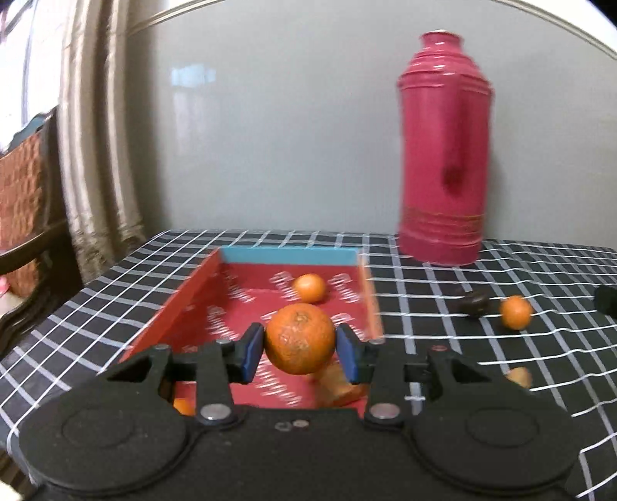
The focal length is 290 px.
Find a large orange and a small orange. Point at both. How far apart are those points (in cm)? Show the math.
Large orange: pixel (299, 333), depth ~ 13.1 cm
Small orange: pixel (515, 310), depth ~ 23.3 cm
Gap in the image plane ~ 22.1 cm
Depth gap = 23.3 - 13.1 = 10.2 cm
Total distance = sqrt(gap in the image plane**2 + depth gap**2) = sqrt(22.1**2 + 10.2**2) = 24.3 cm
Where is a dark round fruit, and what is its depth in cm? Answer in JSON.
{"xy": [474, 303], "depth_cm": 26.8}
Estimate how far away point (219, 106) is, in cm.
50.8
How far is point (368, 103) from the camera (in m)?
0.456
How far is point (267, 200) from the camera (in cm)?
56.8
